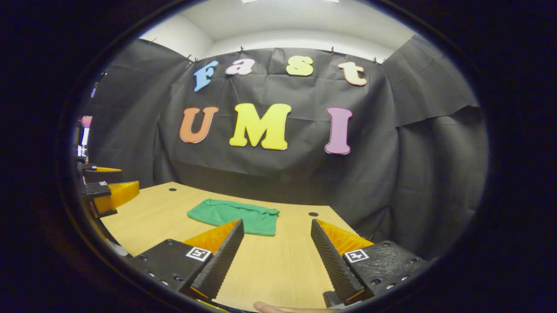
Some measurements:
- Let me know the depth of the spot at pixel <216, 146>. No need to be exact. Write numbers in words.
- Seventy-eight centimetres
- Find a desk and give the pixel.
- <279, 265>
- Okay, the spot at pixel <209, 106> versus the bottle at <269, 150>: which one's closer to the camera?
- Bottle not found
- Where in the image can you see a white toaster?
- White toaster not found
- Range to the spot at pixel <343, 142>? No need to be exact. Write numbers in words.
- Seventy centimetres
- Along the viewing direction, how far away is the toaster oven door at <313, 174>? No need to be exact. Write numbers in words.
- Not in frame
